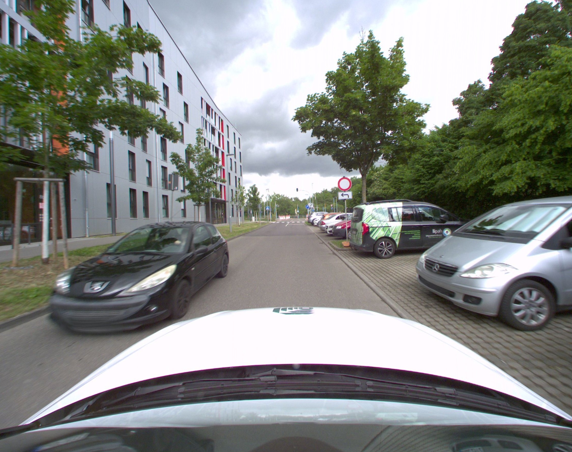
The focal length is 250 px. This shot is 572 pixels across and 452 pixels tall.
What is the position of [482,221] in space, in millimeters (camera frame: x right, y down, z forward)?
(3516, -78, 4383)

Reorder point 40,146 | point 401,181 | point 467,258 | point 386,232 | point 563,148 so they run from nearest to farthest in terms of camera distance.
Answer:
point 467,258 < point 40,146 < point 386,232 < point 563,148 < point 401,181

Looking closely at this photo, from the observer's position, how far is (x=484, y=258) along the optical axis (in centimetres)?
336

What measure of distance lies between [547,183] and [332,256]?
8.62 meters

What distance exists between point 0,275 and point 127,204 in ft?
47.7

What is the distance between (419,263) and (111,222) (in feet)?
51.3

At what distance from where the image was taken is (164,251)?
4521mm

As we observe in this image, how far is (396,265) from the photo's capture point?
22.5 ft

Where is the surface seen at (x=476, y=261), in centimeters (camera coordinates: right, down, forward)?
(259, 48, 336)

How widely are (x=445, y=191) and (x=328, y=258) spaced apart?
520 inches

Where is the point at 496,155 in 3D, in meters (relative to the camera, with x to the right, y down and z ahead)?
(9.46, -3.12, 10.86)

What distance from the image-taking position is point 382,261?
7547mm

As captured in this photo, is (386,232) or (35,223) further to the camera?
(35,223)

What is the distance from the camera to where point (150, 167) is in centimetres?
2219

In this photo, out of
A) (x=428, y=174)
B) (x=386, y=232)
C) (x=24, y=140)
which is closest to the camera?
(x=24, y=140)

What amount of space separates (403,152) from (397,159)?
1.39 meters

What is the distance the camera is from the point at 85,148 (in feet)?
23.1

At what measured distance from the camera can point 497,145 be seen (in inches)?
539

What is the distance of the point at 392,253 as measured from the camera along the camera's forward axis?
7966mm

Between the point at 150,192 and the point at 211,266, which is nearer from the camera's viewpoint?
the point at 211,266

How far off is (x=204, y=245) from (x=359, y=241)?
17.0ft

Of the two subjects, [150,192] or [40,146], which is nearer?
[40,146]

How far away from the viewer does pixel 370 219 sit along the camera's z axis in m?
7.99
